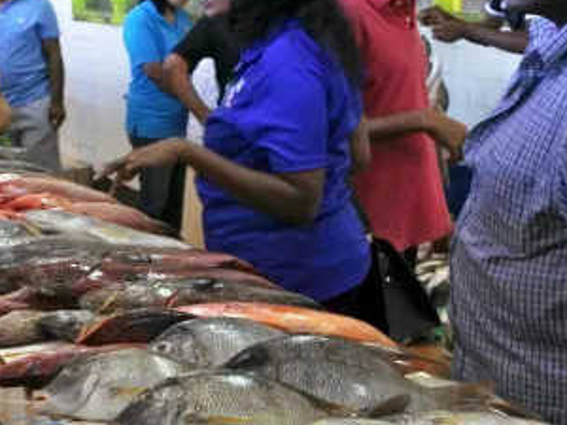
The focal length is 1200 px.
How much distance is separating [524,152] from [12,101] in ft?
19.9

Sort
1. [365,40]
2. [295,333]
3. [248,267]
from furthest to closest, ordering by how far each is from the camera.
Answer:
1. [365,40]
2. [248,267]
3. [295,333]

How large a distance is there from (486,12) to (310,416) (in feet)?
17.2

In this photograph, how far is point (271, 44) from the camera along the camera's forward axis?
114 inches

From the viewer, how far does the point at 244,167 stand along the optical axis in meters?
2.94

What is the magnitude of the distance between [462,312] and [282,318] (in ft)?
1.47

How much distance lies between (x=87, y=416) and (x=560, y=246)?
944mm

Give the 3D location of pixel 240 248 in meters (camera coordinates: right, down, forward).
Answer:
(-0.11, 0.09, 3.12)

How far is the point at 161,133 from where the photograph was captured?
6.86 metres

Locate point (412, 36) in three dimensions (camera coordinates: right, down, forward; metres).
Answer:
(0.42, -0.57, 3.97)

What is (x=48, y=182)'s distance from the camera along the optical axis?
3853 millimetres

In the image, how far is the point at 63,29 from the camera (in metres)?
10.7

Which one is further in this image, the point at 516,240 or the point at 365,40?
the point at 365,40

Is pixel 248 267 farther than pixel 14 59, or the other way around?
pixel 14 59

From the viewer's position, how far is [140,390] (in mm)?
1942

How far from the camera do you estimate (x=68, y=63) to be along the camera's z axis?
35.8ft

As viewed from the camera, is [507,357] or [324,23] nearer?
[507,357]

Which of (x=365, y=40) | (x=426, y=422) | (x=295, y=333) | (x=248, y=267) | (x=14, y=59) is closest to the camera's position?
(x=426, y=422)

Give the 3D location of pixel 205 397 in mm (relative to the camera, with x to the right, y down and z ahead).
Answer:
(-118, 277, 1794)

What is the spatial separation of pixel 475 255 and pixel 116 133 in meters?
7.87

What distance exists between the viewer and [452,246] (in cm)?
262

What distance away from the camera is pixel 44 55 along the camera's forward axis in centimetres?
786

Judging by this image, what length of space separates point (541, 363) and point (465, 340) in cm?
22
